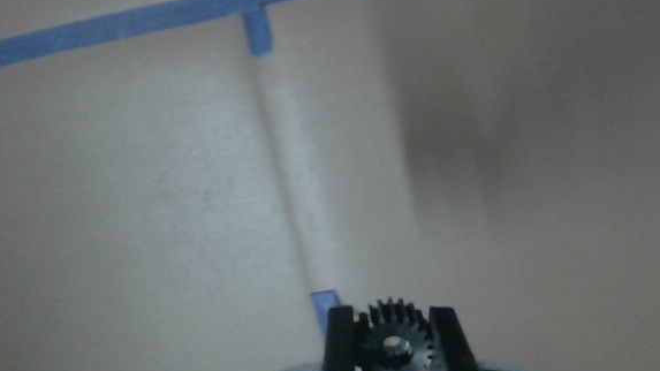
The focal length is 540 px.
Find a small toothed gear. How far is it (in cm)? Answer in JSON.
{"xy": [393, 333], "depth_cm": 13.9}
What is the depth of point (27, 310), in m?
0.24
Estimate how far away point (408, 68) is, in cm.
20.1
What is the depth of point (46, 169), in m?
0.22
